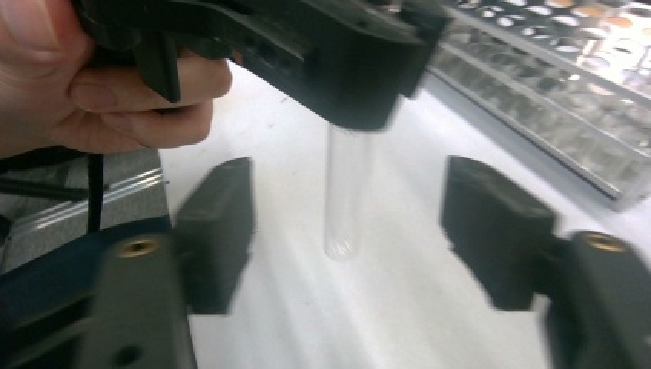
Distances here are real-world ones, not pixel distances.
the point at x=479, y=349 distance from the point at x=327, y=239: 10.8 centimetres
measured depth of the point at x=473, y=231: 8.9 centimetres
the point at x=479, y=349 depth value: 17.3 centimetres
the point at x=54, y=205 camera depth: 125.7 centimetres
depth separation the point at x=429, y=262 to the point at x=120, y=200: 100.4 centimetres
